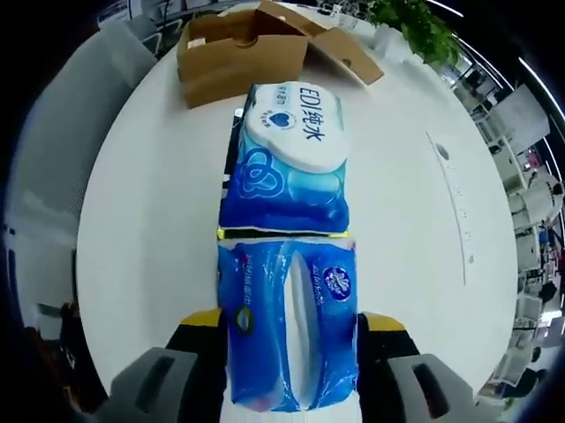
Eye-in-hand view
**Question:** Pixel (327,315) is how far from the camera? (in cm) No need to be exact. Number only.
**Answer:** 10

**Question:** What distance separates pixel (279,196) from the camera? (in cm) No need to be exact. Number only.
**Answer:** 11

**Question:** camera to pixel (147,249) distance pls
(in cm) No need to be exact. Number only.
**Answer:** 14

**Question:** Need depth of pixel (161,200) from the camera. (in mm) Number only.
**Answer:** 152

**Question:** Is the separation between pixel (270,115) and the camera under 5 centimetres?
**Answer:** No.

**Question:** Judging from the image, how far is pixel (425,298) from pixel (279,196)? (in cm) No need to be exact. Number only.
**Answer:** 22

